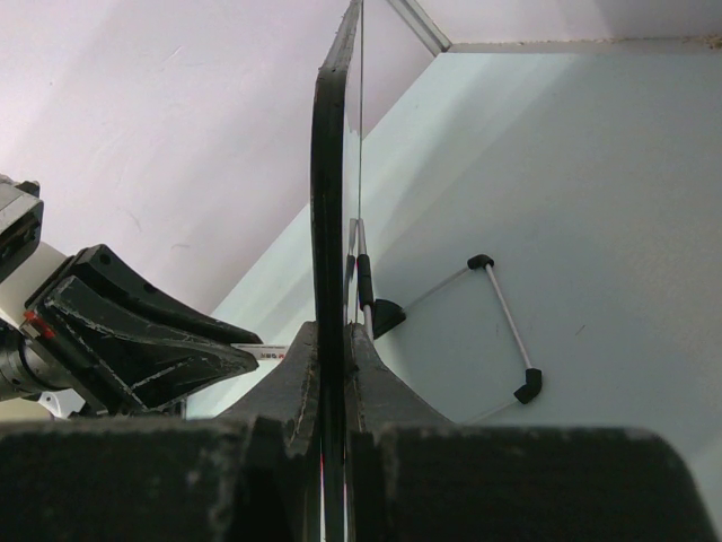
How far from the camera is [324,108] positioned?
9.0cm

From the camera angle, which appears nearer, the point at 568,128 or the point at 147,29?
the point at 568,128

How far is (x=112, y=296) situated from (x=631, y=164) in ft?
1.318

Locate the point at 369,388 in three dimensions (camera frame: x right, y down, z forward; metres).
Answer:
(0.001, 0.022, 0.091)

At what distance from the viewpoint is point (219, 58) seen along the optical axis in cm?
81.9

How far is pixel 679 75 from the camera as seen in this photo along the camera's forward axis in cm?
42.1

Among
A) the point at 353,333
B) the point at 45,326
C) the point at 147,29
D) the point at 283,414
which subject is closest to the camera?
the point at 283,414

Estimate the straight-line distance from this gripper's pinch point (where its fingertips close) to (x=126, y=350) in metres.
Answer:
0.207

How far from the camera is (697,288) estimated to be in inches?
11.88

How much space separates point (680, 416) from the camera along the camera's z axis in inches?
10.49

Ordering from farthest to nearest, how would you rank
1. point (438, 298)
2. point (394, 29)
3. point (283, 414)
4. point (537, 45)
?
point (394, 29)
point (537, 45)
point (438, 298)
point (283, 414)

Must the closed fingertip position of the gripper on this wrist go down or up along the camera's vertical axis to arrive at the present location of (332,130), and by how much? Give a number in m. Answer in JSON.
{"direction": "up", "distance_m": 0.044}

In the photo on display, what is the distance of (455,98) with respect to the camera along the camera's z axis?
0.709 meters

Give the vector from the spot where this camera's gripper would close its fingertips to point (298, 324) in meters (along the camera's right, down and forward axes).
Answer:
(-0.076, 0.054, 0.494)

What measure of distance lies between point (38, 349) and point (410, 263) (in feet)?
1.195

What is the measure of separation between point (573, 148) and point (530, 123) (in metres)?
0.089

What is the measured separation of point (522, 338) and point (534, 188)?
0.167m

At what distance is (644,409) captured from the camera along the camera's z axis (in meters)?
0.281

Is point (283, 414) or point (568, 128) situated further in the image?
point (568, 128)

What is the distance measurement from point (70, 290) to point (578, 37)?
57.9cm

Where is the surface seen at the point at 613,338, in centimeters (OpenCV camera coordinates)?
(16.3, 4.4, 32.1)

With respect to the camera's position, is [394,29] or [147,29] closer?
[147,29]

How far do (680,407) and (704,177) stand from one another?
0.556 ft

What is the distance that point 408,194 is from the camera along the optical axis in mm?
637

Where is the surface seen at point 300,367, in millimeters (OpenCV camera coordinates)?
(-13, 20, 101)

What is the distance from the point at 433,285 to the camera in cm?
48.7

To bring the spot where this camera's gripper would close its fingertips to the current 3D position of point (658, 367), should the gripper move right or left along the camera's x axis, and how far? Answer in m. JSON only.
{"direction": "right", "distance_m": 0.181}
